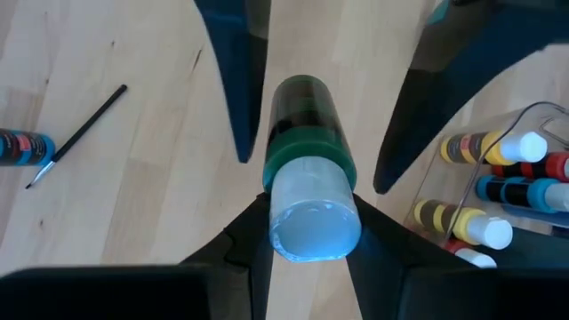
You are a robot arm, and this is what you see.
distance from camera to the spot at 282,60: 32.7 centimeters
distance from camera to the spot at 467,238: 26.4 centimeters
distance from camera to the spot at 253,92: 10.8 centimeters
distance from camera to the spot at 23,40: 29.4 centimeters
distance from camera to the spot at 507,12: 7.7 centimeters
distance from camera to the spot at 182,187: 31.2 centimeters
the spot at 446,71 depth from viewpoint: 9.4 centimeters
